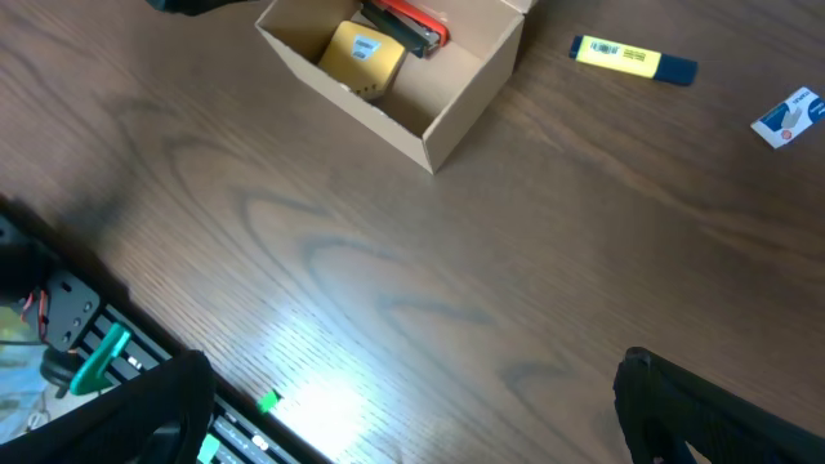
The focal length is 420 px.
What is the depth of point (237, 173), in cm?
46.0
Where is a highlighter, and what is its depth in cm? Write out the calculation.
Pixel: (606, 53)
Edge pixels: (572, 45), (695, 75)
Apparent size = √((695 - 572)² + (75 - 45)²) = 127 px
Real size ≈ 11.6 cm
Depth = focal length · real size / apparent size = 420 · 11.6 / 127 = 38.4 cm
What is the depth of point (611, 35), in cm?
42.5
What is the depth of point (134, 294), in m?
0.457
